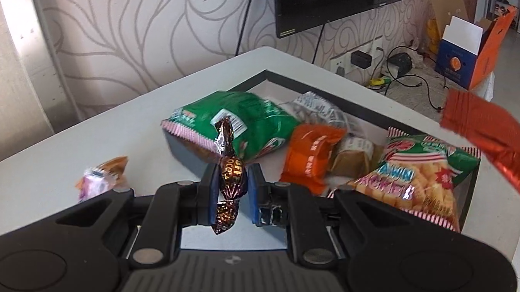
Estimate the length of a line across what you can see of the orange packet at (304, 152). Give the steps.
Actual size ~ 4.0 cm
Opposite edges: (288, 146), (328, 161)
Size in the image = sqrt((328 - 288)**2 + (161 - 146)**2) = 43 px
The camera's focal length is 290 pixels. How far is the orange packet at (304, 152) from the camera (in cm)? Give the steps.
Distance = focal length * actual size / size in the image = 290 * 4.0 / 43 = 27.0 cm
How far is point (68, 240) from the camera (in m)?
0.06
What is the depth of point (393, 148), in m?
0.21
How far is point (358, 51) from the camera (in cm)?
94.8
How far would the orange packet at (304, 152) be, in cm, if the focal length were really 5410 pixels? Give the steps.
Distance = focal length * actual size / size in the image = 5410 * 4.0 / 43 = 503.3 cm
